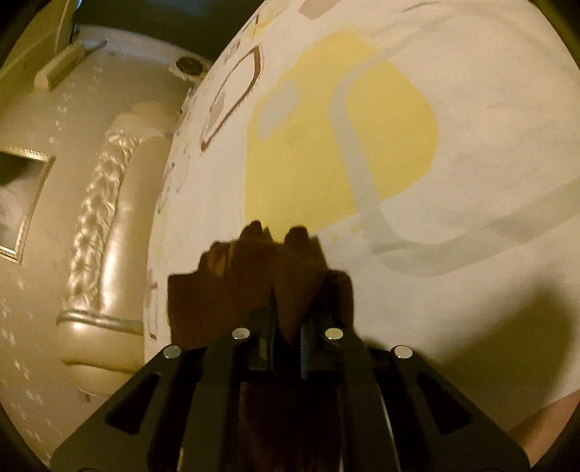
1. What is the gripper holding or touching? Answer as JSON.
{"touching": "dark brown cloth"}
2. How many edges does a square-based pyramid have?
Eight edges
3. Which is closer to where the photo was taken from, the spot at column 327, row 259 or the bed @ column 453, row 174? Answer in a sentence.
The bed @ column 453, row 174 is closer to the camera.
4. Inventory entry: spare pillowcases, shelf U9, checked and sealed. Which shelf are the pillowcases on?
The pillowcases are on shelf U9.
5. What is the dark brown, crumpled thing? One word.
Cloth
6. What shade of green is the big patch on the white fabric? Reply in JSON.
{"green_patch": false, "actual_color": "pale yellow"}
